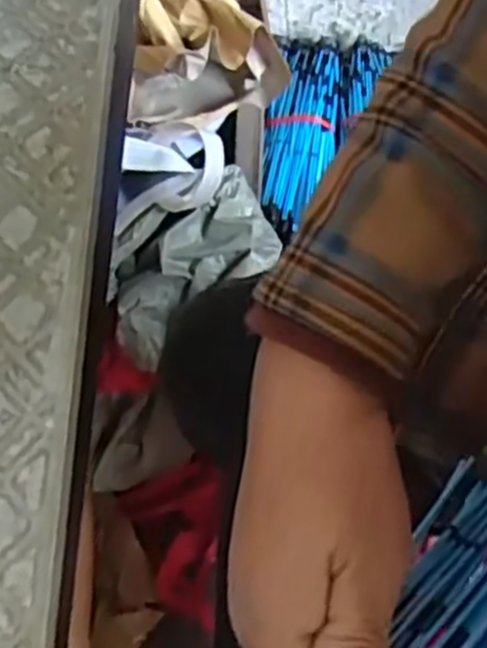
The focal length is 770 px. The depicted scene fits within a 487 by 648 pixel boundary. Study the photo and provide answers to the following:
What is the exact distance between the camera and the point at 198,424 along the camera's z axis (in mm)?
559

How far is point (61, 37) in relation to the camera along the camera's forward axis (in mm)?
330

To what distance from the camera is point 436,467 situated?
1.516 feet

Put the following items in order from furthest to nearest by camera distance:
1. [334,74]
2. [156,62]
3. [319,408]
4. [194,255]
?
1. [334,74]
2. [194,255]
3. [156,62]
4. [319,408]

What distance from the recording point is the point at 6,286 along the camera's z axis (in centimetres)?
30.6

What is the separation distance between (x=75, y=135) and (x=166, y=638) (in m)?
0.82

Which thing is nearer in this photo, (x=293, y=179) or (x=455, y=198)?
(x=455, y=198)

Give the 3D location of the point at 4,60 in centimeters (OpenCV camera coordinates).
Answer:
(-10.2, -11.3, 33.1)

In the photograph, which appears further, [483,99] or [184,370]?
[184,370]

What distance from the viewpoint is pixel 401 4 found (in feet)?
3.37

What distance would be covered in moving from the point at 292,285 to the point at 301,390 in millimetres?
36

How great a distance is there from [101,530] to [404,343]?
82.5 cm

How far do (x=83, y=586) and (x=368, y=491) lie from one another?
82.6 centimetres

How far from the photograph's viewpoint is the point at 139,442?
970 millimetres

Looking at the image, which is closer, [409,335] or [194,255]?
[409,335]

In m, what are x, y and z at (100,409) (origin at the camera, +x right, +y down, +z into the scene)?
(-0.164, 0.094, 0.977)

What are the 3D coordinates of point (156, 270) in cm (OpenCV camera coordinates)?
(-9.8, -6.5, 92.1)

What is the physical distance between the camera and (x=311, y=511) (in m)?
0.25

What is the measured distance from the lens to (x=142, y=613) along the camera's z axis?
995mm

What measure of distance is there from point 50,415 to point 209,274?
666 millimetres

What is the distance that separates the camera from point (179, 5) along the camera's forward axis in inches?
33.90

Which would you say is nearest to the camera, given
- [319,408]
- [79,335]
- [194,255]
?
[319,408]

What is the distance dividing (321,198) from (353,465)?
9.4cm
